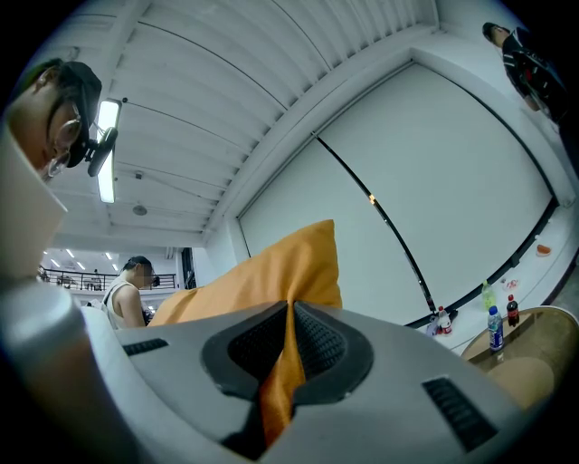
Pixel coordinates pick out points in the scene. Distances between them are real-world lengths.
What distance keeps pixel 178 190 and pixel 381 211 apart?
8.287ft

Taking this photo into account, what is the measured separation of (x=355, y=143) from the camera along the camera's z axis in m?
1.157

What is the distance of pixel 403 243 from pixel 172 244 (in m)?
3.437

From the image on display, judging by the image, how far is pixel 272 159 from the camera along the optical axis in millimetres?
1598

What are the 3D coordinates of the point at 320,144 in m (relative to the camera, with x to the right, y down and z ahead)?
(0.322, -0.987, 1.399)

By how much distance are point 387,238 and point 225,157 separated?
80.53 inches

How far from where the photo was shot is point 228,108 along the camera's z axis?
1.102 m

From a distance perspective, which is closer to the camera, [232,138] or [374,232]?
[374,232]

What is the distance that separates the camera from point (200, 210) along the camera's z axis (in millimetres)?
2220

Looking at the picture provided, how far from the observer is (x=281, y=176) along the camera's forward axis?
1736 mm

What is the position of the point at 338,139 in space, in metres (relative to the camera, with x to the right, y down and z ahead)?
(0.492, -0.981, 1.265)

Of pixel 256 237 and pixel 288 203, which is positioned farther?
pixel 256 237

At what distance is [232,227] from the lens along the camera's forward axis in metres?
2.156

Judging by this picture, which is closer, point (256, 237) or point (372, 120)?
point (372, 120)

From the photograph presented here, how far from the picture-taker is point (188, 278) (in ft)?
14.790

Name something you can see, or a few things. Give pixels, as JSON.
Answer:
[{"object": "fabric", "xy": [285, 367]}]

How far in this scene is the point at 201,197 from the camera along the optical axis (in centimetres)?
197.9

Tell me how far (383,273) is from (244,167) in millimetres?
2036
